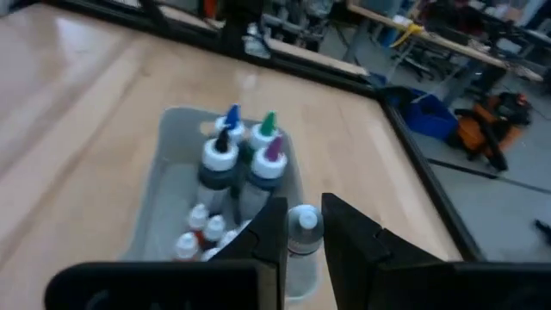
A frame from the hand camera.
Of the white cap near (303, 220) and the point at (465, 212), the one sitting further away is the point at (465, 212).
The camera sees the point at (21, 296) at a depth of 8.0 inches.
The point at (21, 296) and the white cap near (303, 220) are 9.6 inches apart.
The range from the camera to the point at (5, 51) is 15.4 inches.
